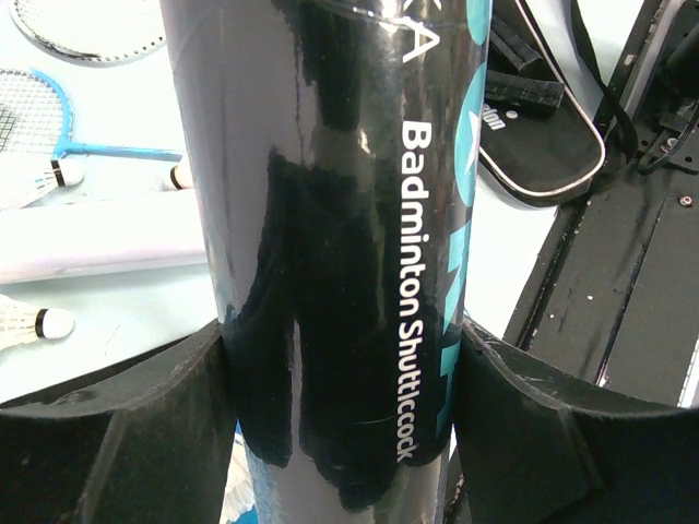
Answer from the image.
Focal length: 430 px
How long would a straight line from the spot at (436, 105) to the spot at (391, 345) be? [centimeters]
4.8 centimeters
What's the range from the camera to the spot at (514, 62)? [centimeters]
41.7 centimeters
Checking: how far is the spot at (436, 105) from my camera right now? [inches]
3.0 inches
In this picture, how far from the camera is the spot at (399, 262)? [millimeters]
84 millimeters
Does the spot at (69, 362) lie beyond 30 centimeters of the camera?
yes
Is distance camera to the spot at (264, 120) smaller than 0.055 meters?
no
